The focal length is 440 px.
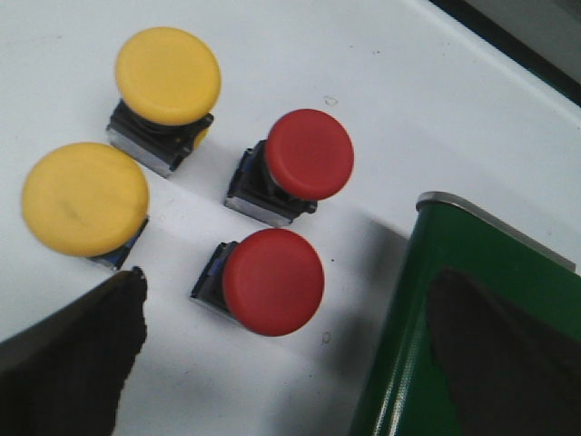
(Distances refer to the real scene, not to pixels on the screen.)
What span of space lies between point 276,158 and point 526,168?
22.9 cm

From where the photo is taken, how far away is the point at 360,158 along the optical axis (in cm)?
27.5

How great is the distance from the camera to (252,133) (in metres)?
0.254

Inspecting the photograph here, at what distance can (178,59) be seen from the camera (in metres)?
0.167

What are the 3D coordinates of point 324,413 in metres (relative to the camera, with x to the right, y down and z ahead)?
(0.017, 0.111, 0.230)

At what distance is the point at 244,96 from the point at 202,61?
0.087 meters

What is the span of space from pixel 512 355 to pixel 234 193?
15.7 centimetres

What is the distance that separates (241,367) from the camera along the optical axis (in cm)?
22.2

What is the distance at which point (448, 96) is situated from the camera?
312mm

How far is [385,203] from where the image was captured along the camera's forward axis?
274mm

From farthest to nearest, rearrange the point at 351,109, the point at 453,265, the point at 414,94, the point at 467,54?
the point at 467,54
the point at 414,94
the point at 351,109
the point at 453,265

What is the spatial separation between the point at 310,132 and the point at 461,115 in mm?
175

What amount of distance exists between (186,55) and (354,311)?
161 mm

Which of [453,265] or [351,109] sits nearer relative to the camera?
[453,265]

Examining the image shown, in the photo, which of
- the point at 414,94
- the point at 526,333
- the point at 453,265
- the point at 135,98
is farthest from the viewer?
the point at 414,94

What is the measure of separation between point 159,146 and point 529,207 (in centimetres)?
25.5

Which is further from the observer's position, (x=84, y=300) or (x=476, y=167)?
(x=476, y=167)

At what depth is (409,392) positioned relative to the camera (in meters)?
0.174

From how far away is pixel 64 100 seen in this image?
0.222 metres

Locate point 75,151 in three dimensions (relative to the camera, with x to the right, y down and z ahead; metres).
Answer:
(-0.072, -0.015, 0.149)

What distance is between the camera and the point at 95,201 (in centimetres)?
14.7

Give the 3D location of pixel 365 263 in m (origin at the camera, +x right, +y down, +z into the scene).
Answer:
(0.043, 0.038, 0.259)

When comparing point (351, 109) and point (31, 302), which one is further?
point (351, 109)
